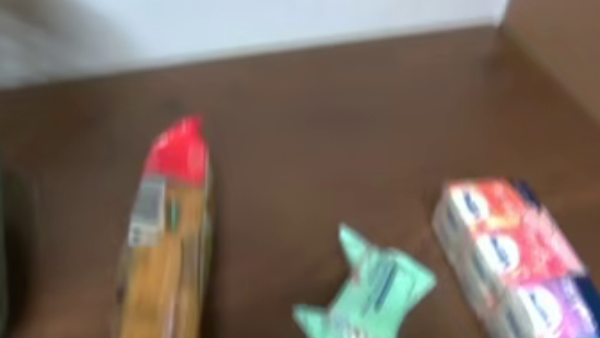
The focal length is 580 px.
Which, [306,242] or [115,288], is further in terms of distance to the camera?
[306,242]

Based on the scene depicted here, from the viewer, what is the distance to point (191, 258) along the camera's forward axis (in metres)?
0.419

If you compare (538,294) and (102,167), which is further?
(102,167)

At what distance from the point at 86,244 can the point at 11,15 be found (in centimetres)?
27.9

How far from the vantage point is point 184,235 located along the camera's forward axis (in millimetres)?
443

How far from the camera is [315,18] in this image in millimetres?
725

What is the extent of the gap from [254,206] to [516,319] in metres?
0.244

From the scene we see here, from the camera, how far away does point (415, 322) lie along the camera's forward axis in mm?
454

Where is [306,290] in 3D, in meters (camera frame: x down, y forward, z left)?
(0.100, 0.470, -0.005)

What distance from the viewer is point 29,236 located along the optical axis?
490mm

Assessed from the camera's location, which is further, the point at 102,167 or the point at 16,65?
the point at 16,65

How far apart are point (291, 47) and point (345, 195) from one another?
10.34 inches

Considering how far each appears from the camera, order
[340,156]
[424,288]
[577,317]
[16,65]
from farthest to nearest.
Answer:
[16,65] → [340,156] → [424,288] → [577,317]

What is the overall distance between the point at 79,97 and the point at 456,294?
447 millimetres

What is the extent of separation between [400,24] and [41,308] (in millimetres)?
554

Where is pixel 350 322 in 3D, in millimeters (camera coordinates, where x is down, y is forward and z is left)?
(108, 402, -35)

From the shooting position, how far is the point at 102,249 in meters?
0.485

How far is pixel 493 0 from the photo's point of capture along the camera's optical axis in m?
0.791

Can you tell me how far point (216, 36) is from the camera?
2.292 feet

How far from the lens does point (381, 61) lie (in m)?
0.730

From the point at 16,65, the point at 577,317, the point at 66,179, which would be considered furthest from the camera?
the point at 16,65

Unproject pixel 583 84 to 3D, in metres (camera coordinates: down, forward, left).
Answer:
(-0.095, 0.690, -0.324)

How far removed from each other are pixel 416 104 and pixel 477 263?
0.855 feet
